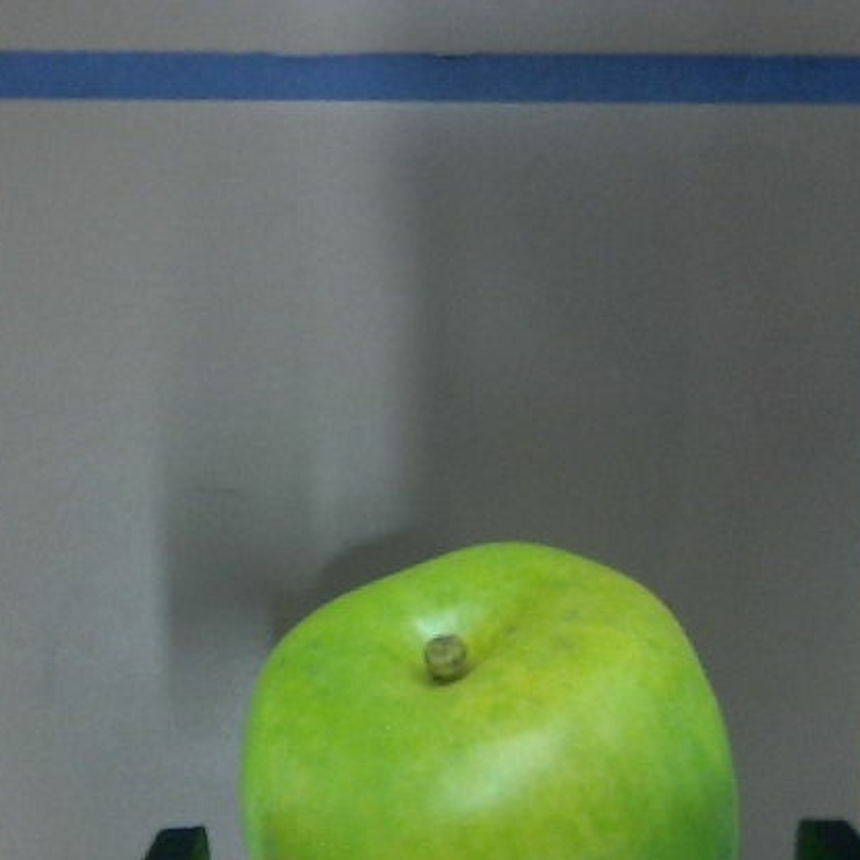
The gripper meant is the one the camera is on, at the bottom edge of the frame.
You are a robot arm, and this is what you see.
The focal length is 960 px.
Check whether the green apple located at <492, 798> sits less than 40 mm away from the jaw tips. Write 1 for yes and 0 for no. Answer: 1
